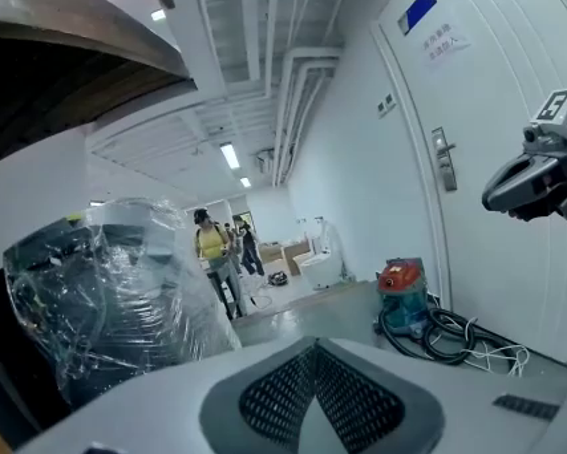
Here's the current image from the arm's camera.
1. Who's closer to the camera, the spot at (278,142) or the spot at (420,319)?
the spot at (420,319)
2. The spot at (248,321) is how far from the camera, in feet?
roughly 6.3 ft
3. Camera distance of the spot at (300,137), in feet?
roughly 11.6 ft
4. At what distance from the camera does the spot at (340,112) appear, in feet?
roughly 6.2 ft
